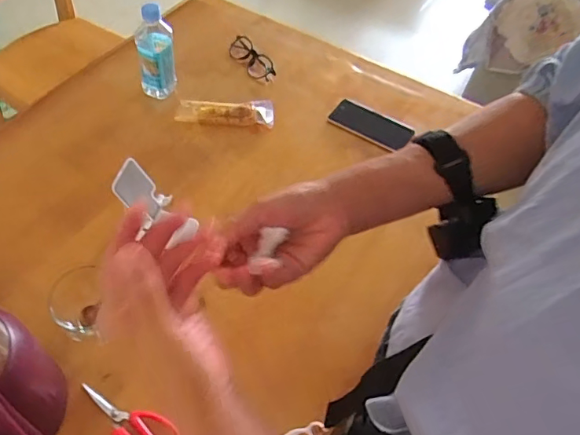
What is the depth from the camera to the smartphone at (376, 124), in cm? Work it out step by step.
Edge pixels: (333, 109), (408, 142)
True span across the line of sight ≈ 15.8 cm
Apparent span = √((408 − 333)² + (142 − 109)²) = 82 px
Focal length ≈ 480 px
Depth = focal length × true span ÷ apparent span = 480 × 15.8 ÷ 82 = 92.5 cm
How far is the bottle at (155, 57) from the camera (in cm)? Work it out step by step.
Edge pixels: (151, 2), (159, 100)
True span across the line of sight ≈ 18.3 cm
Apparent span = √((159 − 151)² + (100 − 2)²) = 98 px
Depth = focal length × true span ÷ apparent span = 480 × 18.3 ÷ 98 = 89.6 cm
